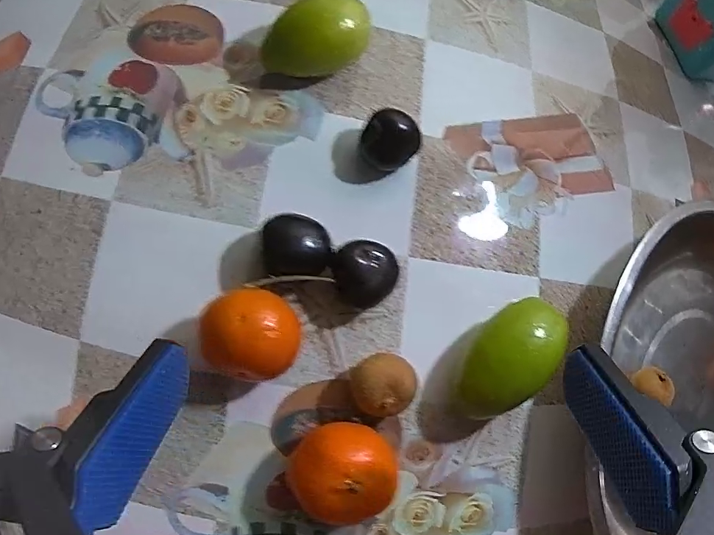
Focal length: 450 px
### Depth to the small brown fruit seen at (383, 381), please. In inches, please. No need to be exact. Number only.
6

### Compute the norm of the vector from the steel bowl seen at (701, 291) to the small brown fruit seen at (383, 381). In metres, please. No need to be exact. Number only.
0.22

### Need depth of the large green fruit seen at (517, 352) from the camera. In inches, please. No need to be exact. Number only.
6

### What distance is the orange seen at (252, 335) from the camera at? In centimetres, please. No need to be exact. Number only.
14

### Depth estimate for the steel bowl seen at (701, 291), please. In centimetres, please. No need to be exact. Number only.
23

